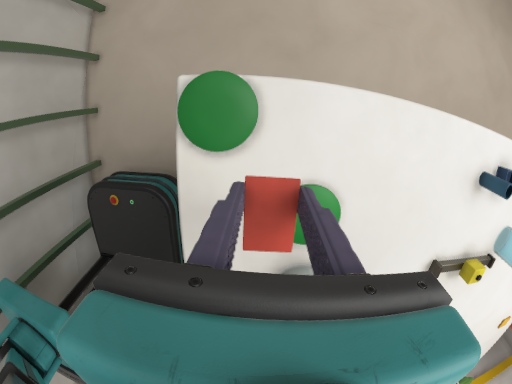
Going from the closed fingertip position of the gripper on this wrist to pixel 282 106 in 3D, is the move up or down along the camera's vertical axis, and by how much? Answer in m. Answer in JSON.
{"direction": "up", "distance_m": 0.128}

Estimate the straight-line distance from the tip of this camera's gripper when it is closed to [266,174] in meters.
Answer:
0.156

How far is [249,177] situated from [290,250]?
3.23 inches

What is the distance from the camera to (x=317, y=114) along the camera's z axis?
325mm

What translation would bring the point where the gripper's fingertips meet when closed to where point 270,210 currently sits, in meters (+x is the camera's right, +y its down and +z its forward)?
(-0.001, 0.012, 0.000)

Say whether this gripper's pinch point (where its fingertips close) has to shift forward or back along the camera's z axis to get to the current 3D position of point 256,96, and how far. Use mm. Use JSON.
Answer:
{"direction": "forward", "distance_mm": 112}

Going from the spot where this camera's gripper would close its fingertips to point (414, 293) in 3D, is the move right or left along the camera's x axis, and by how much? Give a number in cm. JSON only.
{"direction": "right", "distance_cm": 4.3}

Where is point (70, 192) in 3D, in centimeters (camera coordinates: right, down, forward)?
(-100.0, 0.3, 98.6)

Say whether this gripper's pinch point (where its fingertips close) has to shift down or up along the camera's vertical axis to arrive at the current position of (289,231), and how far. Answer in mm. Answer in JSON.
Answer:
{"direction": "down", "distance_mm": 32}

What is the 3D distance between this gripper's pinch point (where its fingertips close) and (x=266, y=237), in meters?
0.039

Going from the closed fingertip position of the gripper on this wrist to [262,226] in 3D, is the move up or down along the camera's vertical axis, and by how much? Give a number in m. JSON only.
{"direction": "down", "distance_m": 0.027}

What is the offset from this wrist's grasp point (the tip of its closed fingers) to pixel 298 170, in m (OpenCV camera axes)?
(0.052, -0.037, 0.149)

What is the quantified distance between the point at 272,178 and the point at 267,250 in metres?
0.071

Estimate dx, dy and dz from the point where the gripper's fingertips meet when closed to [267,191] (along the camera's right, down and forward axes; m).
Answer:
(-0.004, -0.005, -0.006)

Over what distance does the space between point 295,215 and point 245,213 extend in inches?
1.78

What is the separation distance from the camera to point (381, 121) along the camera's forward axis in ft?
1.056

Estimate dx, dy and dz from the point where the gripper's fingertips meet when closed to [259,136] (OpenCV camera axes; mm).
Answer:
(-9, -87, 133)

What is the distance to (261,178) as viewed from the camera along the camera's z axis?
199 mm

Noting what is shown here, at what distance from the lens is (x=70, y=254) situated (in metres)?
0.977

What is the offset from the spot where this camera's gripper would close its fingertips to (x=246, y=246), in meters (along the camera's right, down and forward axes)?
(-0.023, 0.048, 0.012)
